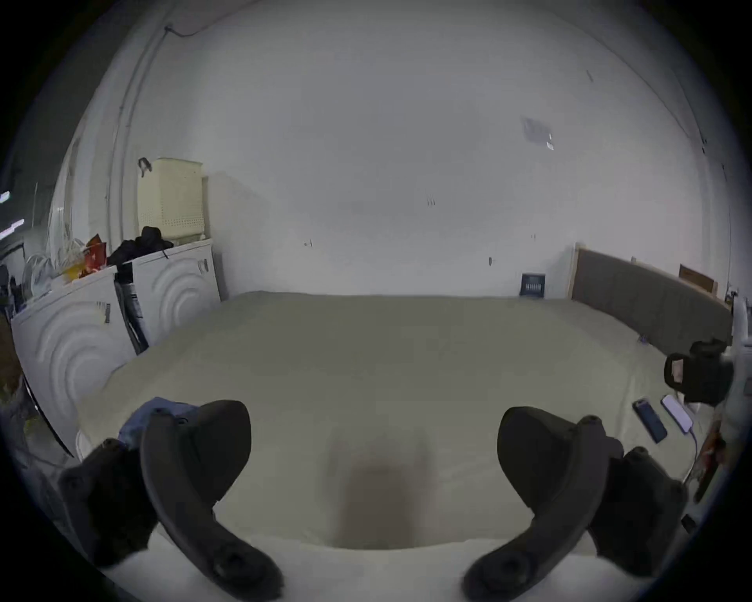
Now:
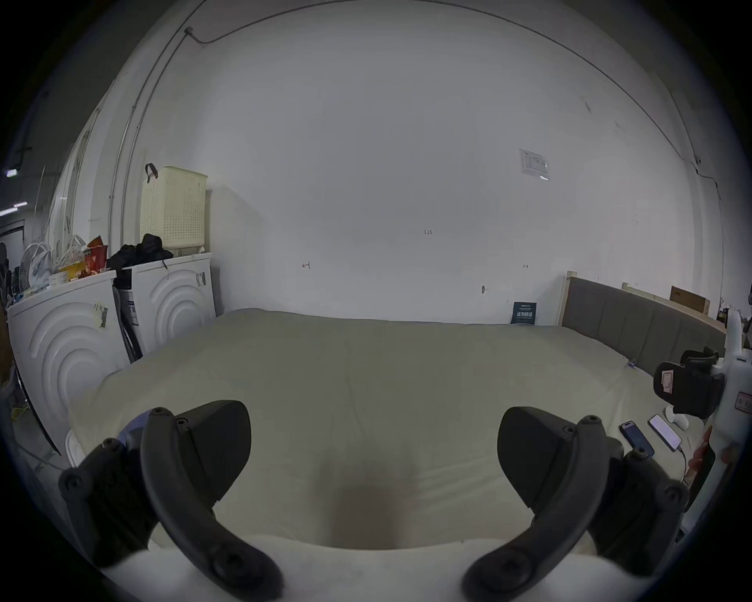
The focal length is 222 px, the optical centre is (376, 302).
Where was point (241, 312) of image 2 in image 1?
[246, 296]
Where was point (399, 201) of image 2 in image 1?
[399, 174]
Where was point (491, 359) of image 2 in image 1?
[499, 331]
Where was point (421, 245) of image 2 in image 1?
[424, 217]
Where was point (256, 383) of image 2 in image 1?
[259, 363]
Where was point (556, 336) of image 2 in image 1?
[566, 311]
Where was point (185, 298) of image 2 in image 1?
[188, 286]
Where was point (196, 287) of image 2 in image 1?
[198, 275]
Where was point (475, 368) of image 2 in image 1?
[482, 339]
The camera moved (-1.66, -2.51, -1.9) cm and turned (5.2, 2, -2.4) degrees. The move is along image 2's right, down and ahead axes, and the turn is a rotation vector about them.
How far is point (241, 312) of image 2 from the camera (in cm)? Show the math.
Same point in image 1: (246, 296)
Lens distortion: too large to triangulate
Depth by eye ~ 112.4 cm
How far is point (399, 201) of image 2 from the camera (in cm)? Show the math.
Same point in image 1: (399, 174)
Lens distortion: too large to triangulate
Depth by eye ~ 107.8 cm
